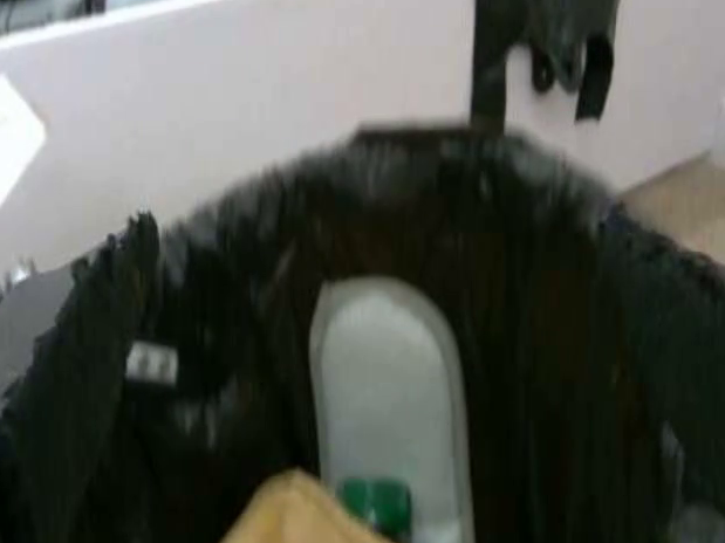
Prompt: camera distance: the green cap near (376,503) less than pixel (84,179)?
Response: Yes.

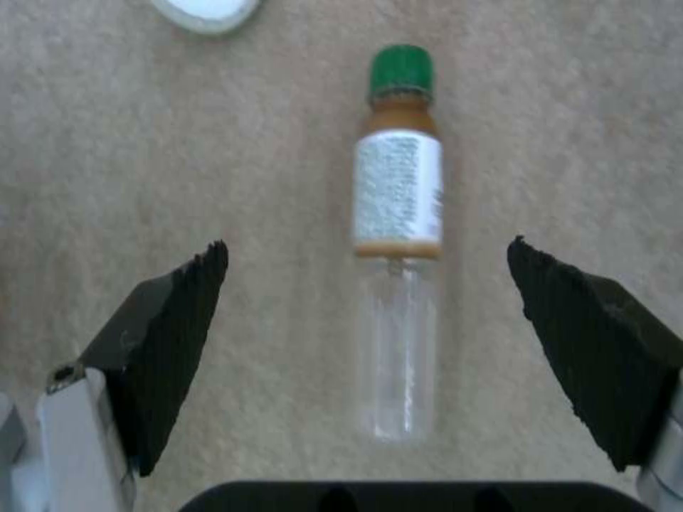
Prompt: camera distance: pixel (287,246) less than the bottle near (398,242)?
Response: No.

